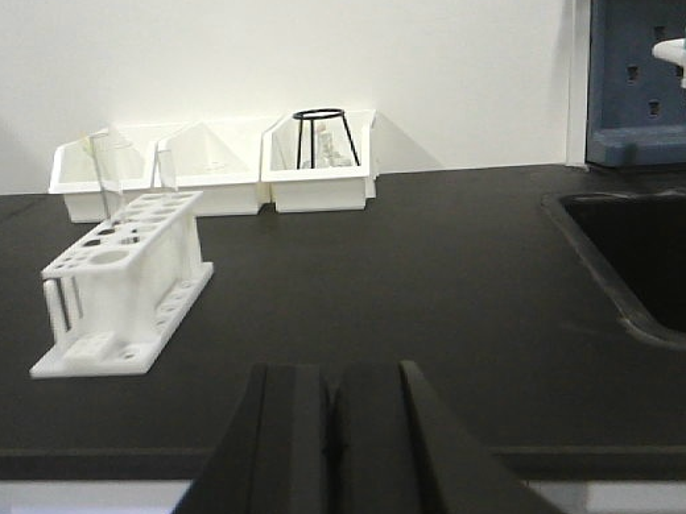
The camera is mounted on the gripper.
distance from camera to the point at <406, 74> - 108.1cm
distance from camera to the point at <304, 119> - 96.1cm
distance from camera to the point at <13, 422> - 49.2cm
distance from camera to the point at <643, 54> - 101.0cm
